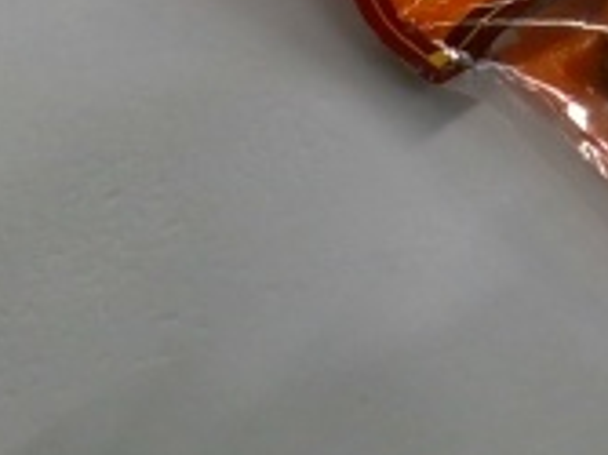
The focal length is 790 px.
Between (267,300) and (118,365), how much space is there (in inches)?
1.08

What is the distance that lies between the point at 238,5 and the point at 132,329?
0.251 feet

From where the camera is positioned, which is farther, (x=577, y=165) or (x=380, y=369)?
(x=577, y=165)

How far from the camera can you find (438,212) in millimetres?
148

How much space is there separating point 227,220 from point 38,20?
0.063 meters

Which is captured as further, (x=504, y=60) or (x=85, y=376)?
(x=504, y=60)

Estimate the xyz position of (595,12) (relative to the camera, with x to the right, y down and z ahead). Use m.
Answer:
(0.056, -0.041, 0.155)

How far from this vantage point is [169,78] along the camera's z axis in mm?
160

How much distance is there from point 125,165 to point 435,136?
0.060 m

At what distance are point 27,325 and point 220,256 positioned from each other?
0.035 meters

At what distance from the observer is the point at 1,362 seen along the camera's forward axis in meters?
0.129

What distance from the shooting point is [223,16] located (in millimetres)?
169

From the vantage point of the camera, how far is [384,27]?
153 millimetres

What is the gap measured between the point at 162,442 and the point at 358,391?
33mm

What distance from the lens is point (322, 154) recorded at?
153mm

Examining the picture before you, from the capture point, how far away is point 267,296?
0.138 meters

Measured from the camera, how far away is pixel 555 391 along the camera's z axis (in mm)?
132

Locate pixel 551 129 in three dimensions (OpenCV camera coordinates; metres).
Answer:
(0.049, -0.019, 0.158)

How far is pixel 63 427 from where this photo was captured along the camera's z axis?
0.409ft

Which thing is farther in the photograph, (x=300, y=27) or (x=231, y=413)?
(x=300, y=27)

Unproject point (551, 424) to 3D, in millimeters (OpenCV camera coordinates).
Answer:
(40, 32, 129)
